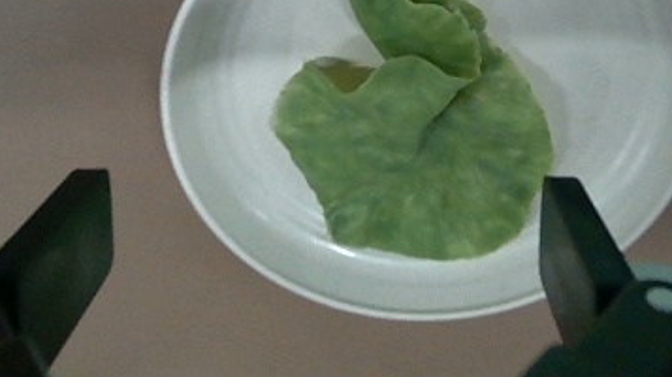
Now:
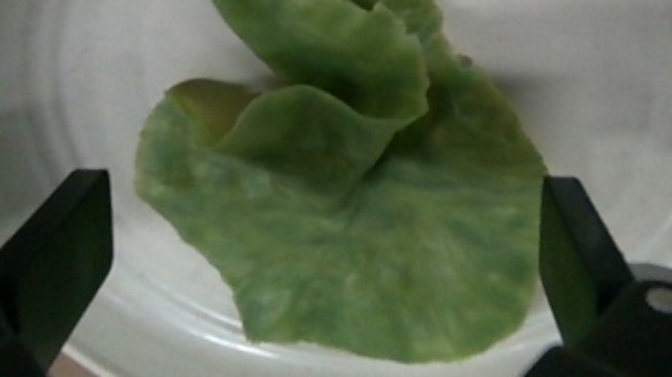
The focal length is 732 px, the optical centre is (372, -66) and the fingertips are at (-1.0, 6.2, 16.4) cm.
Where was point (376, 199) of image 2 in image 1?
[433, 140]
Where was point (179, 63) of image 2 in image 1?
[314, 45]
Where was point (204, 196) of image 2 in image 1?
[320, 136]
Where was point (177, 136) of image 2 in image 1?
[308, 94]
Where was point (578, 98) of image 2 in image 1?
[565, 76]
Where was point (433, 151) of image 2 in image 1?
[475, 106]
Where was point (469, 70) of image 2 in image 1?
[501, 55]
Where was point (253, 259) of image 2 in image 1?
[348, 181]
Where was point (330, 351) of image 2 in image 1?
[388, 254]
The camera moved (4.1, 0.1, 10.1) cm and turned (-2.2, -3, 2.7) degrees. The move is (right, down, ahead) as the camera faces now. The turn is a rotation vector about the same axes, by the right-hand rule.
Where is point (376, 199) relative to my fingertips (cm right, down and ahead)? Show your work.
In image 1: (433, 140)
Lens distortion: small
Corrected for the turn = (433, 140) rotated by (2.2, 3, -2.7) degrees = (480, 107)
Shift in x = 480 − 376 = 104 px
Pixels from centre = 480 − 372 = 108 px
Depth = (focal length × move right − pixels from centre × move ahead) ÷ shift = (732 × 4.1 − 108 × 10.1) ÷ 104 = (3001.2 − 1090.8) ÷ 104 = 1910.4 ÷ 104 = 18.4 cm
Right of the camera = (x − centre x) × depth ÷ focal length = (376 − 372) × 18.4 ÷ 732 = 0.1 cm
Down from the camera = (y − centre y) × depth ÷ focal length = (199 − (-66)) × 18.4 ÷ 732 = 6.7 cm
Offset = (right, down, depth) − fingertips = (0.1, 6.7, 18.4) − (-1.0, 6.2, 16.4) = (1.1, 0.5, 2.0) cm
If I closed now, would that point be between the fingertips? no
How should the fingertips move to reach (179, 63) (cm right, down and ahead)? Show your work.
In image 1: (314, 45)
Lens distortion: small
Corrected for the turn = (314, 45) rotated by (2.2, 3, -2.7) degrees = (357, 18)
Shift in x = 357 − 179 = 178 px
Pixels from centre = 357 − 372 = -15 px
Depth = (focal length × move right − pixels from centre × move ahead) ÷ shift = (732 × 4.1 − (-15) × 10.1) ÷ 178 = (3001.2 − (-151.5)) ÷ 178 = 3152.7 ÷ 178 = 17.7 cm
Right of the camera = (x − centre x) × depth ÷ focal length = (179 − 372) × 17.7 ÷ 732 = -4.7 cm
Down from the camera = (y − centre y) × depth ÷ focal length = (63 − (-66)) × 17.7 ÷ 732 = 3.1 cm
Offset = (right, down, depth) − fingertips = (-4.7, 3.1, 17.7) − (-1.0, 6.2, 16.4) = (-3.7, -3.1, 1.3) cm
If I closed now, would that point be between the fingertips? no
